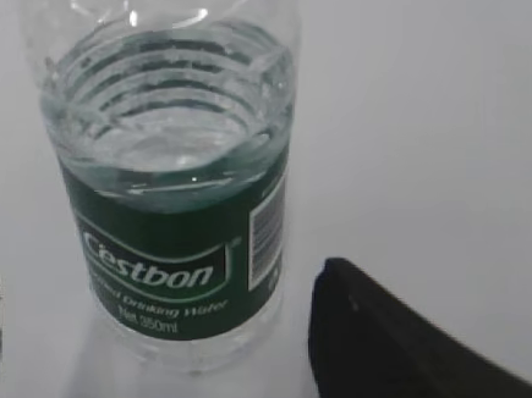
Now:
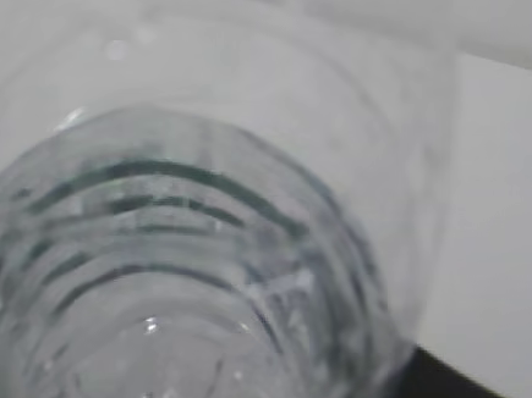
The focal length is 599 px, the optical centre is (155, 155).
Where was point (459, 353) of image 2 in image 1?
[383, 103]
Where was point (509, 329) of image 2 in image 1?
[422, 77]
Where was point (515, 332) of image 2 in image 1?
[427, 78]
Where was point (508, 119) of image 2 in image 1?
out of view
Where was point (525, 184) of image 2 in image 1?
out of view
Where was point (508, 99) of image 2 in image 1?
out of view
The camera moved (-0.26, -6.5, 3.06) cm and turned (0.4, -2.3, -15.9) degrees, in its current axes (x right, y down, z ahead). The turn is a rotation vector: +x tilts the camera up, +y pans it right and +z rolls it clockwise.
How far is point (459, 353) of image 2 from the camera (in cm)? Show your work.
Match in image 1: (383, 103)
Lens distortion: small
With the camera's turn undone = (383, 103) rotated by (-0.4, 2.3, 15.9) degrees = (416, 175)
Disparity in y = 175 - 353 = -178 px
Pixels from centre = 175 - 155 = 20 px
Depth = (focal length * move down - pixels from centre * move ahead) / disparity = (599 * (-6.5) - 20 * 3.06) / (-178) = (-3893.5 - 61.2) / (-178) = -3954.7 / (-178) = 22.2 cm
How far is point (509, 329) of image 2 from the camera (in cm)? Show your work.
Match in image 1: (422, 77)
Lens distortion: small
With the camera's turn undone = (422, 77) rotated by (-0.4, 2.3, 15.9) degrees = (462, 161)
Disparity in y = 161 - 329 = -168 px
Pixels from centre = 161 - 155 = 6 px
Depth = (focal length * move down - pixels from centre * move ahead) / disparity = (599 * (-6.5) - 6 * 3.06) / (-168) = (-3893.5 - 18.36) / (-168) = -3911.86 / (-168) = 23.3 cm
